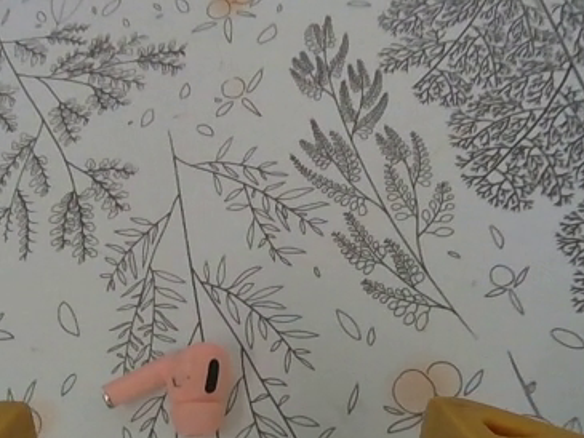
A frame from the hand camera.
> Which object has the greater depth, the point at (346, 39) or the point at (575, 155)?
the point at (346, 39)
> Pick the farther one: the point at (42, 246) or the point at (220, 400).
the point at (42, 246)
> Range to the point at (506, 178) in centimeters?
17.6 centimeters
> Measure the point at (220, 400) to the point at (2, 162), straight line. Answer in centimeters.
11.2 centimeters
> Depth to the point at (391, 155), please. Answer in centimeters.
18.4 centimeters
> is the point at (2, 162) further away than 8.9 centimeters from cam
yes
